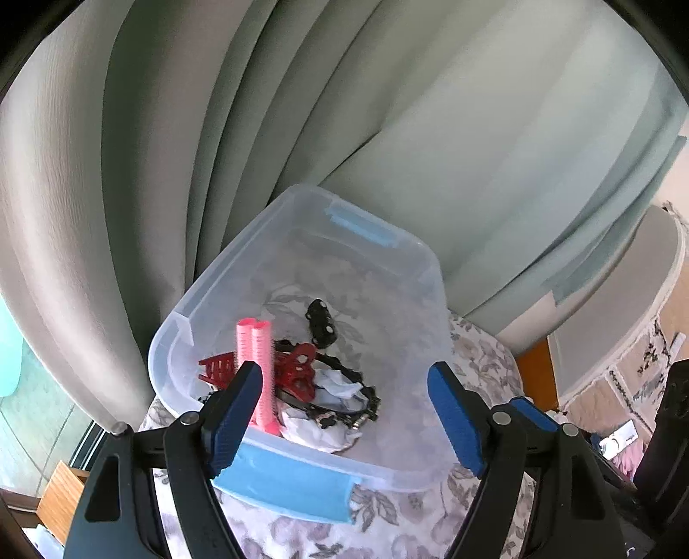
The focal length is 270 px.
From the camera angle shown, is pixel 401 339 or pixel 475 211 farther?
pixel 401 339

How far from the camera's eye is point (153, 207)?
15.1cm

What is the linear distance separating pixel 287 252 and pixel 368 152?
208mm

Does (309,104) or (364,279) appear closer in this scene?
(309,104)

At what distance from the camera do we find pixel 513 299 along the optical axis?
18.29 inches

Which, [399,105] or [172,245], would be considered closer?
[172,245]

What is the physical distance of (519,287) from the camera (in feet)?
1.43

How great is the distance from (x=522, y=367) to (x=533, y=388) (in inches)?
2.88

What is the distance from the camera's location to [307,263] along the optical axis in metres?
0.45

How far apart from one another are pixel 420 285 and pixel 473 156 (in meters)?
0.20

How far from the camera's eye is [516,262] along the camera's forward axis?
0.39 meters

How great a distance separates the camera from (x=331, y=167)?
354 millimetres

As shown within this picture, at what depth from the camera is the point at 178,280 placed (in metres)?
0.23

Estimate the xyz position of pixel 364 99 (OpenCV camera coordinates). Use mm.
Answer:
(29, -253, 274)

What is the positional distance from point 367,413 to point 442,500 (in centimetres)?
20.5

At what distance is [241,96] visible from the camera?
0.642ft

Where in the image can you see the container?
(224,275)

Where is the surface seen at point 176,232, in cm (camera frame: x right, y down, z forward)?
(-13.6, -5.2, 18.4)
